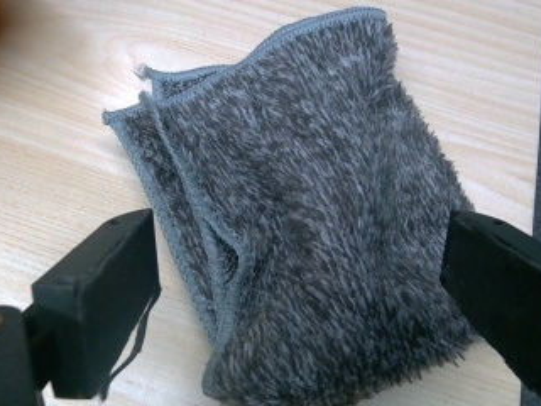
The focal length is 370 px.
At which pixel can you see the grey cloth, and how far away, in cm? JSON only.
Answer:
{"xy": [308, 195], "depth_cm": 13.0}

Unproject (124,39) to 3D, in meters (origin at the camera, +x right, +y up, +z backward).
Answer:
(-0.078, 0.087, -0.195)

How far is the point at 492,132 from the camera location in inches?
7.27

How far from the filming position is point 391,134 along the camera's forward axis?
0.162 meters

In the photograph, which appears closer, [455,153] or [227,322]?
[227,322]

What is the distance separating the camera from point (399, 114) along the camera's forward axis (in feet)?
0.553

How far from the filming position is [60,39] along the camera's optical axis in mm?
193

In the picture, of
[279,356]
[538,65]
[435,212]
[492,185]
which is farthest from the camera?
[538,65]

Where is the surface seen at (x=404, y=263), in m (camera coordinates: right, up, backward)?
(0.048, -0.021, -0.131)

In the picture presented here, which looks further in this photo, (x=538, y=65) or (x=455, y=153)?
(x=538, y=65)

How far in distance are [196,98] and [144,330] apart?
3.87 inches

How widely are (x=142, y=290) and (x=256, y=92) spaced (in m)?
0.098

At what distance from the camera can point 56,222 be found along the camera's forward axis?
159 millimetres

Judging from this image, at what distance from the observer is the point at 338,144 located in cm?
13.8

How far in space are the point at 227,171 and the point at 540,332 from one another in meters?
0.112

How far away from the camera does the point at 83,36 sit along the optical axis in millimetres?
195

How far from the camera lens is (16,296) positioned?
0.486ft
